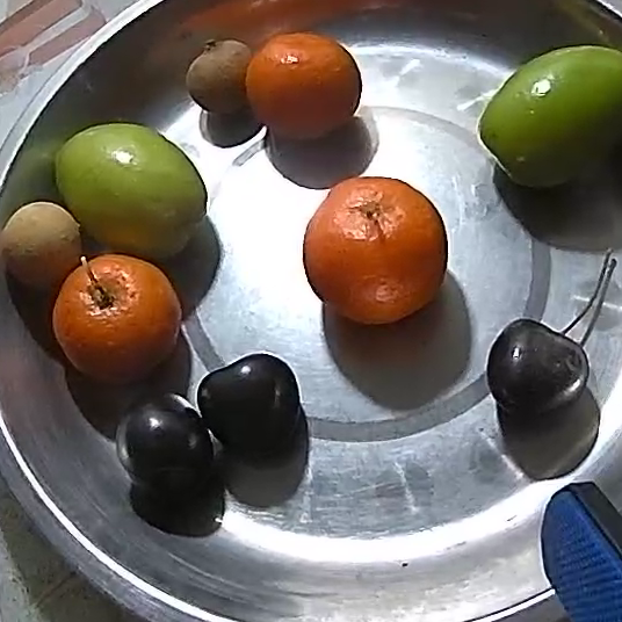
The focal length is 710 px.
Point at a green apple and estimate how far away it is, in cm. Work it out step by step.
Position in the image: (131, 186)
Edges: (92, 234), (168, 139)
Span in the image = sqrt((168 - 92)^2 + (234 - 139)^2) = 122 px
Physical span: about 3.7 cm
Distance = focal length * physical span / span in the image = 710 * 3.7 / 122 = 21.5 cm
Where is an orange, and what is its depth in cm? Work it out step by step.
Position in the image: (376, 248)
Edges: (375, 176), (375, 324)
Span in the image = 324 - 176 = 148 px
Physical span: about 3.9 cm
Distance = focal length * physical span / span in the image = 710 * 3.9 / 148 = 18.7 cm
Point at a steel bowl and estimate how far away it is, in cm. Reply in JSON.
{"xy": [389, 547], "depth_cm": 17.6}
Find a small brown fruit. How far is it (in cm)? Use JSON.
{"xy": [215, 76], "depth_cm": 23.8}
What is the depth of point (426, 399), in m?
0.19
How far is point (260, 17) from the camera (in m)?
0.25
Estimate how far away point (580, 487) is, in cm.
10.1
